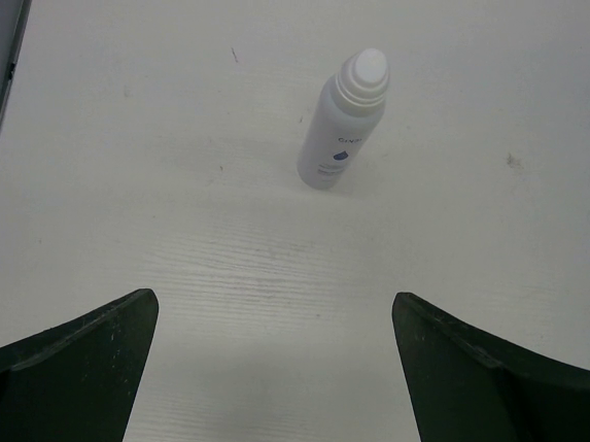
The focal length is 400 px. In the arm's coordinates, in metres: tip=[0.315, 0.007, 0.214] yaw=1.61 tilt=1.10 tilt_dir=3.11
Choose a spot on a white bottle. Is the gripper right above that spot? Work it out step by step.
White bottle: pixel (351, 100)
Spot straight below the gripper: (253, 323)
Error right in the image: about 0.049 m
Error up in the image: about 0.124 m
Image right, in the arm's axes = (cos(yaw), sin(yaw)) = (cos(1.61), sin(1.61)) = (-0.039, 0.999)
Image up, in the arm's axes = (-sin(yaw), cos(yaw)) = (-0.999, -0.039)
Move = error right * image right + error up * image up = 0.049 * (-0.039, 0.999) + 0.124 * (-0.999, -0.039) = (-0.126, 0.044) m
Target = tip + move = (0.315, 0.007) + (-0.126, 0.044) = (0.189, 0.051) m
Length of the move = sqrt((-0.126)^2 + 0.044^2) = 0.133 m
Lined up (within 0.02 m)? 0.133 >= 0.02, so no
